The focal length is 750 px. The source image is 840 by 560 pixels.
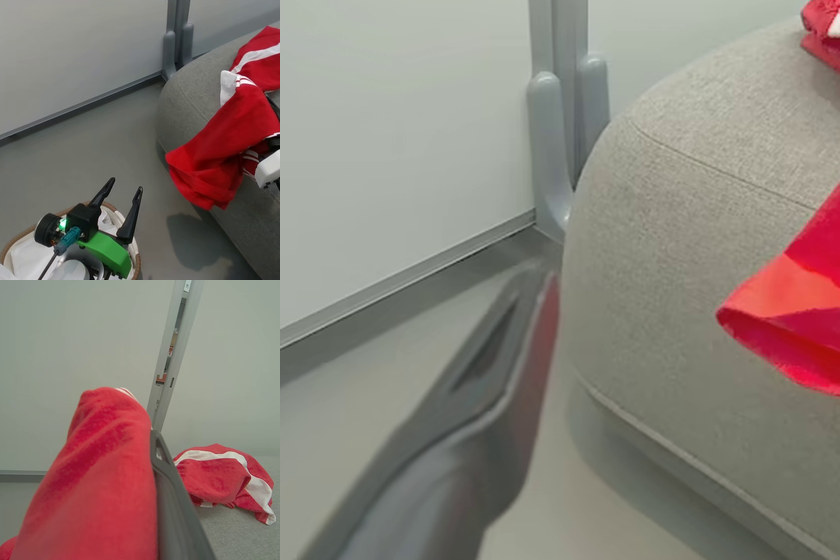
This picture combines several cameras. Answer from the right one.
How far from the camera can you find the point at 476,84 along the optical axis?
2.373 ft

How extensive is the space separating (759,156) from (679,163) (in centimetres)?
5.1

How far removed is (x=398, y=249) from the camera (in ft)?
2.476

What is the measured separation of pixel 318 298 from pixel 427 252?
0.378 feet

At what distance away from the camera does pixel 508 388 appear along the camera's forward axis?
8.6 centimetres

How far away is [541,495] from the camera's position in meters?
0.643

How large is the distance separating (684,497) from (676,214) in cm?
29.4

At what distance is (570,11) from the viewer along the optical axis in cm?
75.7

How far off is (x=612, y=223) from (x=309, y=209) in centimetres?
30.4

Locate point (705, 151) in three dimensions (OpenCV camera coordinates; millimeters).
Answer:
(91, -81, 446)

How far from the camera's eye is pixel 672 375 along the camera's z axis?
49.1cm

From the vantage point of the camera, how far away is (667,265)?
1.495ft

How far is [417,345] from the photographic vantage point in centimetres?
79.4

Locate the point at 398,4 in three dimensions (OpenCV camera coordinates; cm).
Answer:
(-12.9, -23.0, 63.2)

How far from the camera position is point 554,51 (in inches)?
30.19

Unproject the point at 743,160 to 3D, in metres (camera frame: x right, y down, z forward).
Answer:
(0.111, -0.073, 0.429)
